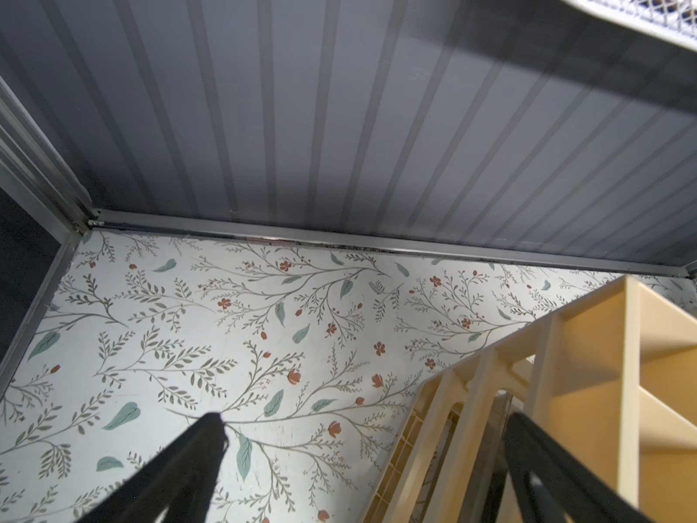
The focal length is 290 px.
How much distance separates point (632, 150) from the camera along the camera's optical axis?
0.374 m

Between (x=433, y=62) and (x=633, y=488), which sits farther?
(x=433, y=62)

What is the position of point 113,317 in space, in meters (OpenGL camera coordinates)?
(-0.273, -0.062, -0.356)

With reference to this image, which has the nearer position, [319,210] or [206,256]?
[206,256]

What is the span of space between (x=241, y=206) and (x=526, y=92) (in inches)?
15.43

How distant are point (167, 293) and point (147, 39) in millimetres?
253

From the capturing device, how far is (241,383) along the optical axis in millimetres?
348

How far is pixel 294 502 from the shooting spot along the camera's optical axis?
30.4 centimetres

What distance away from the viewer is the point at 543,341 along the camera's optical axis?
178mm

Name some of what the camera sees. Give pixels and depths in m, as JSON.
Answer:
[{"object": "beige organizer", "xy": [623, 407], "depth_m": 0.116}]

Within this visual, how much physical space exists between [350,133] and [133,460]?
0.392 m

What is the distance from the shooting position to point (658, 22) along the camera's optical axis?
0.144 meters

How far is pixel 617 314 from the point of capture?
5.68 inches

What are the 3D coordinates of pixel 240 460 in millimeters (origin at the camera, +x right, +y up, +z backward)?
(-112, -194, -313)

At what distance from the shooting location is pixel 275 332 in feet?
1.252

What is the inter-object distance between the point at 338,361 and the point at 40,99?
16.22 inches

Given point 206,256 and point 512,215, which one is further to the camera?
point 512,215

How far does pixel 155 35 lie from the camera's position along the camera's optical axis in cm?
26.7
